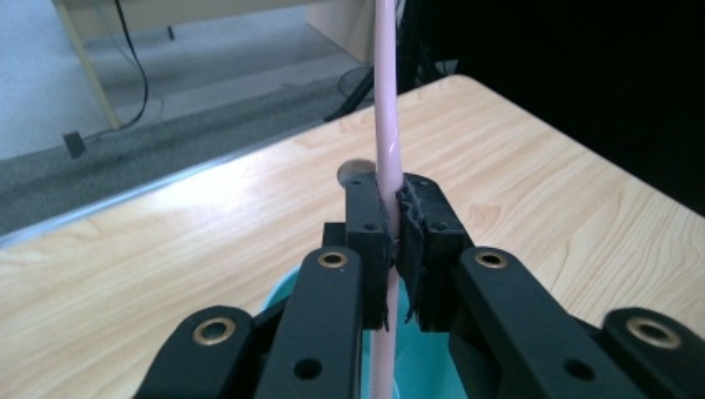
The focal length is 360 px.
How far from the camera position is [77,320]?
23.0cm

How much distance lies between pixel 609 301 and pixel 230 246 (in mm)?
303

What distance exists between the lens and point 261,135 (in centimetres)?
133.0

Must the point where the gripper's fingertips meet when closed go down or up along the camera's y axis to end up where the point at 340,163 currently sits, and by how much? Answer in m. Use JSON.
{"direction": "up", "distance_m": 0.041}

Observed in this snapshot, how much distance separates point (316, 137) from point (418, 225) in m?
0.310

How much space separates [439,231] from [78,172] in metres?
1.357

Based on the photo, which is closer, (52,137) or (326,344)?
(326,344)

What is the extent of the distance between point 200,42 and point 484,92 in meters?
1.684

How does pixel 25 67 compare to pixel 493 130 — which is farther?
pixel 25 67

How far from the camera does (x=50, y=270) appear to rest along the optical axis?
0.822 feet

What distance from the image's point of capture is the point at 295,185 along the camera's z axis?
0.331 meters

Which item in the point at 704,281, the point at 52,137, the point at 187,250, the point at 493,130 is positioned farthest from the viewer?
the point at 52,137

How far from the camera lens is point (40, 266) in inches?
9.88

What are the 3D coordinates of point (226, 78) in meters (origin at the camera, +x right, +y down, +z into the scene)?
(-0.537, -0.520, 1.556)

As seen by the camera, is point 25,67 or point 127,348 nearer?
point 127,348

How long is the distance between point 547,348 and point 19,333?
29.5 centimetres

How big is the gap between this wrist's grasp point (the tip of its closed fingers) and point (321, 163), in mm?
248

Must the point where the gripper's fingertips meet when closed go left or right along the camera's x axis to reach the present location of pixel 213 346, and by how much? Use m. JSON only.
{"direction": "left", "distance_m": 0.032}

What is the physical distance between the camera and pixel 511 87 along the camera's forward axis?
1.168 m

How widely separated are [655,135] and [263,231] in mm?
941

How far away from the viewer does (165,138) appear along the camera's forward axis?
1259 mm

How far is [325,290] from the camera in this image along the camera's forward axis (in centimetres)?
6.5

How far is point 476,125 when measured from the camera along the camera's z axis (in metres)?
0.428

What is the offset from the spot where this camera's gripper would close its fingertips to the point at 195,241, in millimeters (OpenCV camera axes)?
(-131, 27, 166)

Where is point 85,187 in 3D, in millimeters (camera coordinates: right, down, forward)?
(-801, -36, 1079)

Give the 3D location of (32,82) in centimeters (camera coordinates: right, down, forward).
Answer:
(-123.8, -45.3, 138.9)

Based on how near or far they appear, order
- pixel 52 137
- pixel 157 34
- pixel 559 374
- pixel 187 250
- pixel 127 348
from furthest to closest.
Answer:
pixel 157 34 > pixel 52 137 > pixel 187 250 > pixel 127 348 > pixel 559 374
